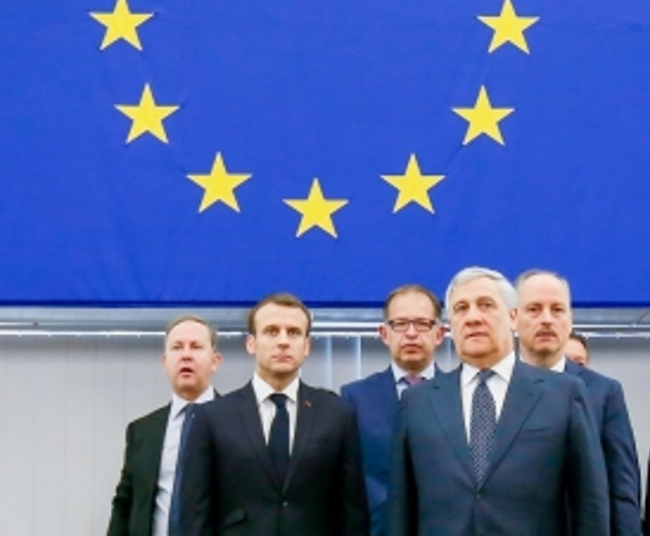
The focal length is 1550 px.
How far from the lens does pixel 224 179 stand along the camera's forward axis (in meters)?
5.39

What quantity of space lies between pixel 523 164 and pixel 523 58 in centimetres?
38

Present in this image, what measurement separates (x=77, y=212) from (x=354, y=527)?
1.69 meters

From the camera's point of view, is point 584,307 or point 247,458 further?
point 584,307

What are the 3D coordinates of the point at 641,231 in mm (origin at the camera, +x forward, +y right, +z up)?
(5331, 1094, 128)

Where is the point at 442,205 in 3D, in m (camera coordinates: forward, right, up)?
(5.35, 0.40, 0.22)

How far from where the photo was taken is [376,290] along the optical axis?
5.31 metres

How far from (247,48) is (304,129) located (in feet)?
1.14

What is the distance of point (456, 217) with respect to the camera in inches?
210

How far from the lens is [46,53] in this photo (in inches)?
216

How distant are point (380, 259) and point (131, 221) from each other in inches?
33.8

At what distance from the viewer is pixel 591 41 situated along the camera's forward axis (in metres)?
5.49

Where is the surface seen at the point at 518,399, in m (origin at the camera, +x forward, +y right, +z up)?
(4.16, 0.52, -0.36)

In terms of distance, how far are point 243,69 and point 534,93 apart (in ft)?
3.34

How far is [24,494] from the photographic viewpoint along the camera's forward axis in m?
5.45

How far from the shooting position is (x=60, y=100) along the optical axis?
545 cm

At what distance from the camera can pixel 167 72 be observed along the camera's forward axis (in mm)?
5455

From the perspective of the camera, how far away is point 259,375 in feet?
14.6

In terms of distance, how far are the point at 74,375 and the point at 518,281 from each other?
1623 millimetres

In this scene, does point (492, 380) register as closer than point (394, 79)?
Yes
